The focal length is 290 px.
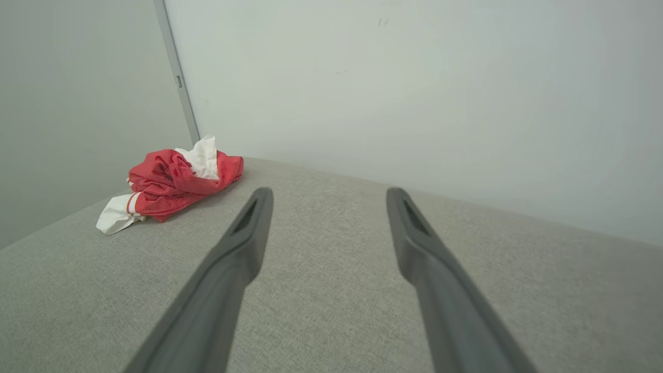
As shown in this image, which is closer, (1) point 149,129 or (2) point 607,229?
(2) point 607,229

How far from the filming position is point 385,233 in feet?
1.118

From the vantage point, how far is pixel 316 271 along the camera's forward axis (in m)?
0.289

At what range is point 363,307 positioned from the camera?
0.248 meters

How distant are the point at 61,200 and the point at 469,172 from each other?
3.230 feet

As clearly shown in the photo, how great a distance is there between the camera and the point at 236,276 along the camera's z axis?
0.077m

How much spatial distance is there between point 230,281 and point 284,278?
222 mm

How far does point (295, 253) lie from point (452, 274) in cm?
26.1

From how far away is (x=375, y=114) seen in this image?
0.607m

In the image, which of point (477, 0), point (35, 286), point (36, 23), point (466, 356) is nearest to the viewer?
point (466, 356)

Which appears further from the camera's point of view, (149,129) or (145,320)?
(149,129)

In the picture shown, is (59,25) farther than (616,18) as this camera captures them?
Yes

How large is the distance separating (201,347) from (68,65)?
93.3 centimetres

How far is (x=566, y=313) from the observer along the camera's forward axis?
0.230m

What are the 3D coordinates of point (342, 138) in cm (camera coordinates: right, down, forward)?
(2.6, -11.3, 67.6)

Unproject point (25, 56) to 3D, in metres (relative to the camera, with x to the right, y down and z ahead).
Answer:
(-0.694, -0.295, 0.596)

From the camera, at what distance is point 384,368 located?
0.204m

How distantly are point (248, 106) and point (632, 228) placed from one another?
85.7cm

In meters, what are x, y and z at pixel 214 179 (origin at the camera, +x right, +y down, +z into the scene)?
(-0.188, -0.012, 0.456)

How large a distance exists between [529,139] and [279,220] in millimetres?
424

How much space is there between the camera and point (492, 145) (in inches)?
19.90

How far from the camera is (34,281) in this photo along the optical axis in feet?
1.041

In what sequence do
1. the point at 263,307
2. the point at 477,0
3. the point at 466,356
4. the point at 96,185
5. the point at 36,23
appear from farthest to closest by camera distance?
the point at 96,185
the point at 36,23
the point at 477,0
the point at 263,307
the point at 466,356
